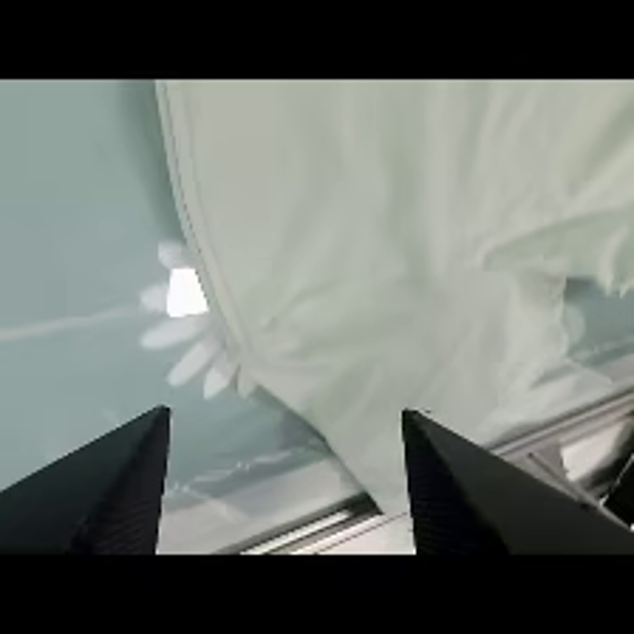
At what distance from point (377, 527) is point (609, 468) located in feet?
1.21

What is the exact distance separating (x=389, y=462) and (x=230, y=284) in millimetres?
194

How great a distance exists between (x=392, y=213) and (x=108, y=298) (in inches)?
5.41

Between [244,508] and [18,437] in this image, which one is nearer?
[18,437]

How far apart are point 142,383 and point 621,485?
0.59 m

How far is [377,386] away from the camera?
15.21 inches

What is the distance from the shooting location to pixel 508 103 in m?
0.32

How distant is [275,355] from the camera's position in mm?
326

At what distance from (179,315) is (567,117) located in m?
0.23

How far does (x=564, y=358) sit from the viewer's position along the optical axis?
50.2 cm

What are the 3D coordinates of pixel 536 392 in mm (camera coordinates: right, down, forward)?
(180, 48, 509)

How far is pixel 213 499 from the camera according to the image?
362mm

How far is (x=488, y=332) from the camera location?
42.3 cm

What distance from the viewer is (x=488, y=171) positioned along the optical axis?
1.116 feet

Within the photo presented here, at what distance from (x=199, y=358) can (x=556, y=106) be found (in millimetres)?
218

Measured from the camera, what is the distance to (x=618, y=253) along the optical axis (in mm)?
459

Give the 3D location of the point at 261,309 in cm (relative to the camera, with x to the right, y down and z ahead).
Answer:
(-1.5, -0.8, 30.4)

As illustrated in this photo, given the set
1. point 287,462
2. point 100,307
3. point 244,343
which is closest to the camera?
point 100,307

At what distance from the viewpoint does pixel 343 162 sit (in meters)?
0.29

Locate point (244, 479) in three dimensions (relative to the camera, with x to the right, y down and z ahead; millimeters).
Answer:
(-27, 82, 368)

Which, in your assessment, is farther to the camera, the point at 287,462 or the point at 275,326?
the point at 287,462

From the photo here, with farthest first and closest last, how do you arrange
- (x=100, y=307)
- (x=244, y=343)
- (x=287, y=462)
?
(x=287, y=462) → (x=244, y=343) → (x=100, y=307)

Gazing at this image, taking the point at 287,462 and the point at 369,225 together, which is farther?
the point at 287,462
